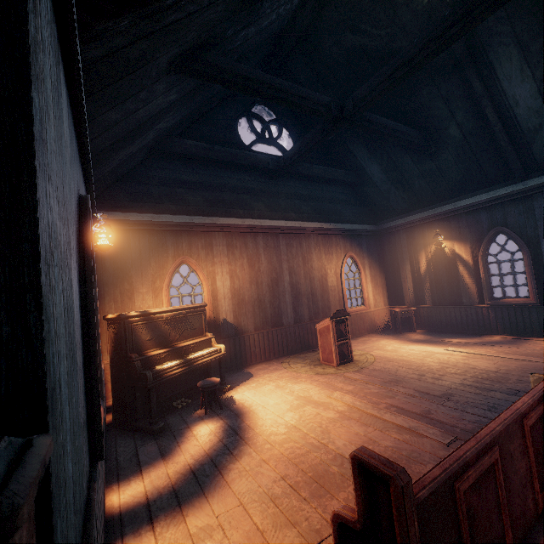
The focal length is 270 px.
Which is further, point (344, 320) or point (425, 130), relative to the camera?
point (425, 130)

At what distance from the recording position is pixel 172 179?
7.09 m

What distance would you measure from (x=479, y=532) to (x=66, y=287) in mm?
2233

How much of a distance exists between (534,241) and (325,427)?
25.0 feet

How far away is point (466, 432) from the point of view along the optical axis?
334 cm

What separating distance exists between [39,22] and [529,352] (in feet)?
28.8

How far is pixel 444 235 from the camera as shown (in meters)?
9.04

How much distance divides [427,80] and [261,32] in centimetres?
424

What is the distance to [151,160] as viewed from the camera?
22.6 feet

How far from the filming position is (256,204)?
832cm

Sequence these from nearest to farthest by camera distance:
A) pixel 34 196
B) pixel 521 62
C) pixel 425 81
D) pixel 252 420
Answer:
pixel 34 196 < pixel 252 420 < pixel 521 62 < pixel 425 81

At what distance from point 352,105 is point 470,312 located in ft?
23.3

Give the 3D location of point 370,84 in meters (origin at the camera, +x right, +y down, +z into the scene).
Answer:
(1.93, -3.68, 5.34)

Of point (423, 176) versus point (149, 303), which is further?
point (423, 176)

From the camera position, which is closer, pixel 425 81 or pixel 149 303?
pixel 149 303

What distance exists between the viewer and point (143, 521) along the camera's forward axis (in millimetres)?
2504

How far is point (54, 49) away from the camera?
4.86 feet

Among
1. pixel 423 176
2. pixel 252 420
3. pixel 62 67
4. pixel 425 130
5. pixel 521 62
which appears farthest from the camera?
pixel 423 176

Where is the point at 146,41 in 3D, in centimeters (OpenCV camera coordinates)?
(-150, -277, 326)

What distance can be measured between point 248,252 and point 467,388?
228 inches

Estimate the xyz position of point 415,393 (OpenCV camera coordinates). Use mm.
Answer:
(2417, 2044, 4590)

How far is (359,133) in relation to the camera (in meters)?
8.79

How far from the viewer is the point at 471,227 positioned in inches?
329
